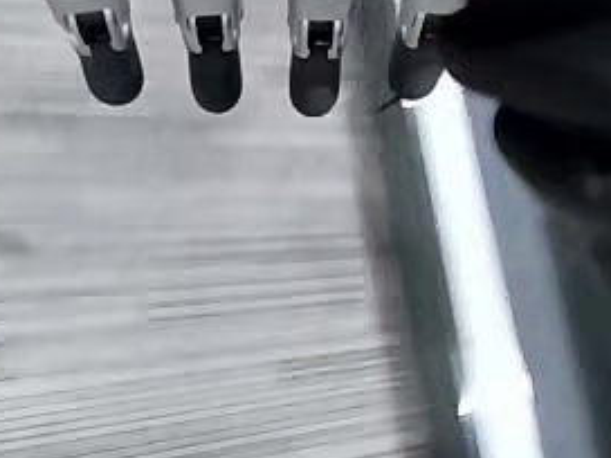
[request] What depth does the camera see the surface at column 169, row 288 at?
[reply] 62.9 cm.
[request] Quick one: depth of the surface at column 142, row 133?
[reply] 63.1 cm.
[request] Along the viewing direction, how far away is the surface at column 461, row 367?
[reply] 68.6 cm.
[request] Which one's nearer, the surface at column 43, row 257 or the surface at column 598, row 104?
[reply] The surface at column 598, row 104.
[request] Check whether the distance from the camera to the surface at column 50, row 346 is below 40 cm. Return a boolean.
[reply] False
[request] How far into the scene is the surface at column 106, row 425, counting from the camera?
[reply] 59.6 cm.
